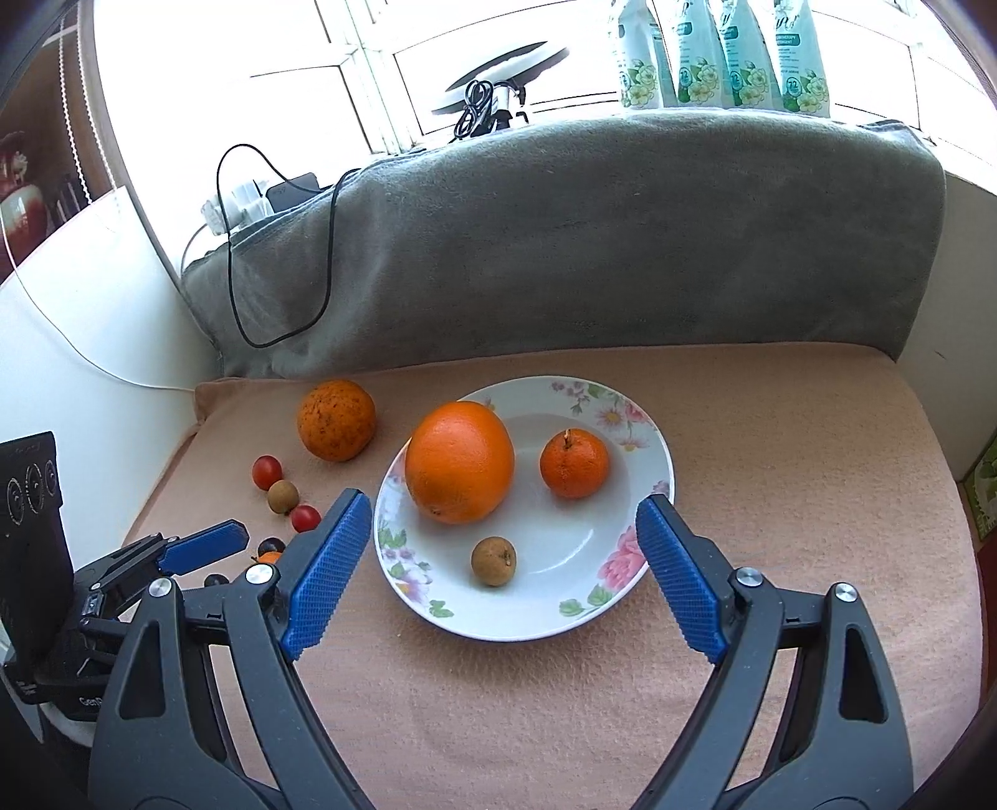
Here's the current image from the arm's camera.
<question>Which half of the photo, left or right, would you crop off to keep the speckled orange at 337,417?
[A] right [B] left</question>
<answer>[A] right</answer>
<question>If I poke the speckled orange at 337,417 on its left side, will it slide toward the centre of the photo?
[A] yes [B] no</question>
<answer>[A] yes</answer>
